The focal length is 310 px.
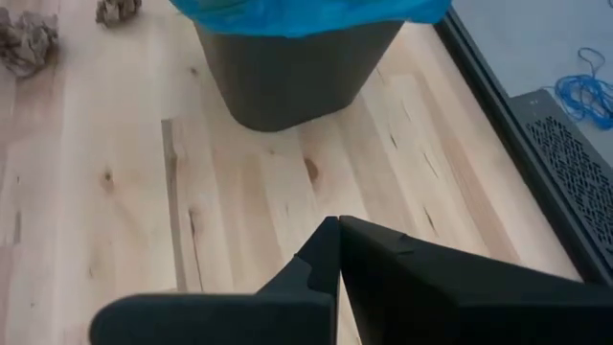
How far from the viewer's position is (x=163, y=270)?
0.255 meters

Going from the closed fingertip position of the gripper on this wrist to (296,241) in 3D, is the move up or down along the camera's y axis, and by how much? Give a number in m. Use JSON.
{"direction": "down", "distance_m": 0.041}

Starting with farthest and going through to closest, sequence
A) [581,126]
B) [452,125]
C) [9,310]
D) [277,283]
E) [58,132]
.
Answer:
[581,126] → [452,125] → [58,132] → [9,310] → [277,283]

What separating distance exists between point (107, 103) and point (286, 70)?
8.05 inches

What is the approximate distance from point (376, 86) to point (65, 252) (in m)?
0.347

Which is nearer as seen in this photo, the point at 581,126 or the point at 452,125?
the point at 452,125

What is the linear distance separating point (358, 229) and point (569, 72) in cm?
203.9

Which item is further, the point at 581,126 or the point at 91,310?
the point at 581,126

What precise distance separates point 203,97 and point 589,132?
5.740 ft

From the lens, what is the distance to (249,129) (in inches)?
12.67

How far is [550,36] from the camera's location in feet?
5.451

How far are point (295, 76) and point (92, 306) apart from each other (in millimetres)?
241

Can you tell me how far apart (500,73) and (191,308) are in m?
1.813

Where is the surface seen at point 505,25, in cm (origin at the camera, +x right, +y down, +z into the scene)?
(107.0, -81.1, 166.1)

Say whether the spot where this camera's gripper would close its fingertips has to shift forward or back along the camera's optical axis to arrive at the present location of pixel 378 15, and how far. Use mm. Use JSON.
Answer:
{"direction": "forward", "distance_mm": 68}

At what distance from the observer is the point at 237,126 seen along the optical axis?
32.2cm

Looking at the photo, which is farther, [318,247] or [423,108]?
[423,108]

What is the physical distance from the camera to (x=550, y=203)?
309 millimetres

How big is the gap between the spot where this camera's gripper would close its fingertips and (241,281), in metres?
0.177

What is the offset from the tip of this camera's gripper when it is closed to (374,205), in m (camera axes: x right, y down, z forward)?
(0.054, 0.011, 0.191)

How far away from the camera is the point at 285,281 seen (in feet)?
0.208

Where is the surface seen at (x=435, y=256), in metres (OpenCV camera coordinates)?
(0.026, 0.017, 0.064)

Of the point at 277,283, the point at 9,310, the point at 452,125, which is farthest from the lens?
the point at 452,125

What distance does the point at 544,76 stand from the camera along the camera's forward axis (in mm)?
1520

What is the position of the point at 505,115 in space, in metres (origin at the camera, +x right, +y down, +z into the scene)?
(0.220, -0.067, 0.343)

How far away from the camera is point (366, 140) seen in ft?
1.089

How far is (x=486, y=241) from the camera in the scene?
0.973 feet
